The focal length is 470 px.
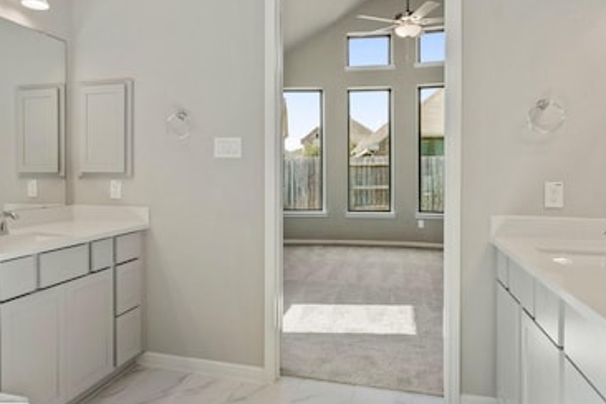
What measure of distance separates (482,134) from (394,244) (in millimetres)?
5181

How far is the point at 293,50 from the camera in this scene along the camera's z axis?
7.53 m

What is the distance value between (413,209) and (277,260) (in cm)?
513

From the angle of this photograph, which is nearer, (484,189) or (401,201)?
(484,189)

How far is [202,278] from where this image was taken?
2.85 metres

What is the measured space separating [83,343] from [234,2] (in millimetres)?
2067

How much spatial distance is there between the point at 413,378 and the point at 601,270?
1468mm

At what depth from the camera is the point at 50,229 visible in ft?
8.23

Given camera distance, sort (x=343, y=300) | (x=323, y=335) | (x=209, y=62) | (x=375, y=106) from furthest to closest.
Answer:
1. (x=375, y=106)
2. (x=343, y=300)
3. (x=323, y=335)
4. (x=209, y=62)

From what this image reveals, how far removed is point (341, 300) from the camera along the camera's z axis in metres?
4.59

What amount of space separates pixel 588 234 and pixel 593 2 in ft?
3.60

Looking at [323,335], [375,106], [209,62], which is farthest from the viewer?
[375,106]

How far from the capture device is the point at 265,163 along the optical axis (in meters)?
2.73

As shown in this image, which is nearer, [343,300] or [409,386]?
[409,386]

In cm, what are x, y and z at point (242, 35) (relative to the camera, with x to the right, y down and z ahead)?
(-36, -99, 269)

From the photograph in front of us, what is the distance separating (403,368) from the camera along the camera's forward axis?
3.06 m

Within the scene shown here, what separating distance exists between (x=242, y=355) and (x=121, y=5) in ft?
7.59

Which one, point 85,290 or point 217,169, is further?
point 217,169

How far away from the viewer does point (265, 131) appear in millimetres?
2709

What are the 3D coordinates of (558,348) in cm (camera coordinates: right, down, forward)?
(77, 44, 159)

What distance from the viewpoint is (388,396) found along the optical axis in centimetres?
271

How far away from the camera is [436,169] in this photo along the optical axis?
7.48 m

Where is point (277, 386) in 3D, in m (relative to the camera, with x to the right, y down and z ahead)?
(-0.16, 1.04, 2.76)
